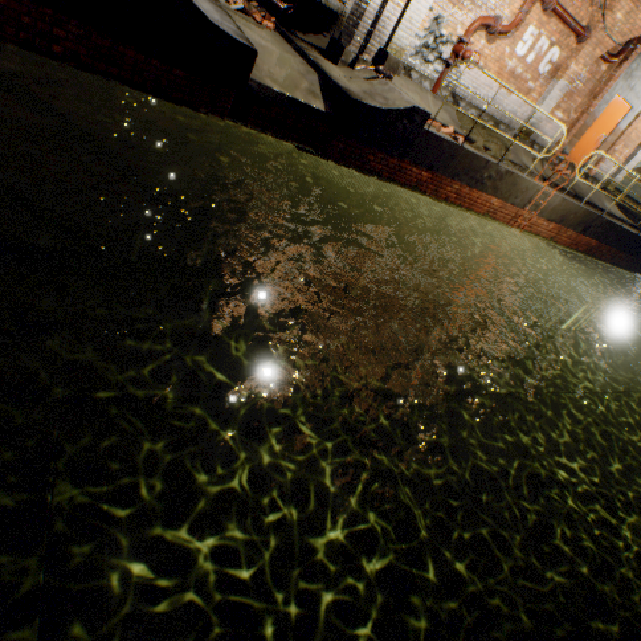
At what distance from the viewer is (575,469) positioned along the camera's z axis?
37.8ft

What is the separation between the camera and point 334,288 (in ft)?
33.4

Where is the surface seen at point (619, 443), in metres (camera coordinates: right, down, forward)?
(9.60, 3.92, 13.38)

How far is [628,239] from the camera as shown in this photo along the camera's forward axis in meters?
12.9

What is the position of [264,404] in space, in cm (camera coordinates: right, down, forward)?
(-104, 155, 812)

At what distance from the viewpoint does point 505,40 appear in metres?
9.30

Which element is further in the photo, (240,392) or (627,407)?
(627,407)

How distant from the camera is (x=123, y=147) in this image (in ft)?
21.1

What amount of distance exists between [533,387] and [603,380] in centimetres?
530

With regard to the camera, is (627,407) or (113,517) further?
(627,407)

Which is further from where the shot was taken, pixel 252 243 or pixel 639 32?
pixel 639 32

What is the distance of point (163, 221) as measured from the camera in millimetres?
7518

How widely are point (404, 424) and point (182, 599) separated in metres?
5.49

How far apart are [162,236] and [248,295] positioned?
84.2 inches

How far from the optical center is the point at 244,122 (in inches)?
271

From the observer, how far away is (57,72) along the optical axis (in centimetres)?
550

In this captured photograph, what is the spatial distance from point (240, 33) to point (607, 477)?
46.2 feet

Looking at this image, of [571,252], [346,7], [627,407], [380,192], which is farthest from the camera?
[627,407]

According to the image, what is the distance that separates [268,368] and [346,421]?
6.28ft

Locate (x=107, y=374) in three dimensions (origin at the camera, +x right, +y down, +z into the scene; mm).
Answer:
(-3355, 829, 6994)

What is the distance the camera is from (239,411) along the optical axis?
7.76 m

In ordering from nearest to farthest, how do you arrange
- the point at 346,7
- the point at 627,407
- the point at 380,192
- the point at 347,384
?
the point at 380,192, the point at 347,384, the point at 346,7, the point at 627,407

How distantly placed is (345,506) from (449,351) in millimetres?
5982
